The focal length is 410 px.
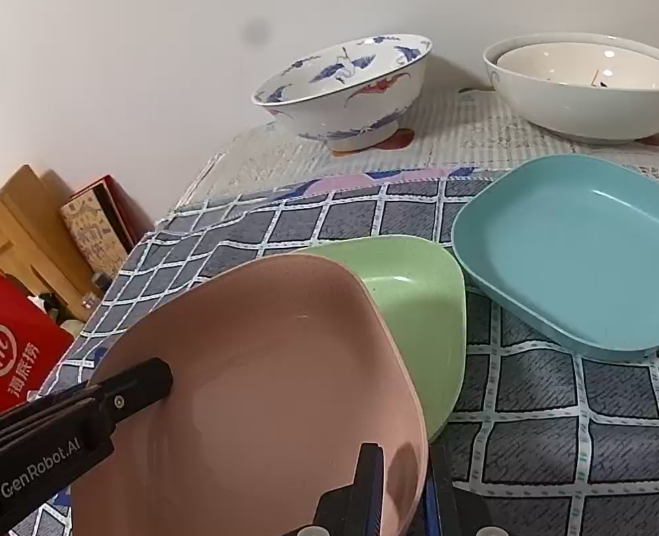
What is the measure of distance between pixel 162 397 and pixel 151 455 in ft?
0.09

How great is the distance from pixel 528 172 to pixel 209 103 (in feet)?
1.52

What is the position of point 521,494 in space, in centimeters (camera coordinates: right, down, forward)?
(7.2, 8.5, 12.8)

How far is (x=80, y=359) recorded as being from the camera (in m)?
0.29

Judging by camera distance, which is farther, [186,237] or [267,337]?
[186,237]

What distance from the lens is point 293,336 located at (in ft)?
0.57

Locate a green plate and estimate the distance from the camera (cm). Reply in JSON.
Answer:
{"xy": [421, 311], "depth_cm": 20.6}

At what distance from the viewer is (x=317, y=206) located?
0.32 meters

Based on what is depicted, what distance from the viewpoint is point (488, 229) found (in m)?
0.23

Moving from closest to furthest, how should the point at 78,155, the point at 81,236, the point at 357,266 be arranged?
the point at 357,266, the point at 78,155, the point at 81,236

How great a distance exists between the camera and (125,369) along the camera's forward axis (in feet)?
0.58

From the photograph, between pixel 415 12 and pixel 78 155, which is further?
pixel 78 155

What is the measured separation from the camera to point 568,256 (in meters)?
0.21

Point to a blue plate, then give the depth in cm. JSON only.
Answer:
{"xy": [588, 250], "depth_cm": 20.8}

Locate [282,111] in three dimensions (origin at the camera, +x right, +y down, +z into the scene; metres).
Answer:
(-0.045, -0.140, 0.350)

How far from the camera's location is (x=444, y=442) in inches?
6.20

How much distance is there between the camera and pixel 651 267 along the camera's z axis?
0.602 ft

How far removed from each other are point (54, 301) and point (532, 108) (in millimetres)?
1082

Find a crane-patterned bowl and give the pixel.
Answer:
(346, 82)

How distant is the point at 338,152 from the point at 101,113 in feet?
1.54
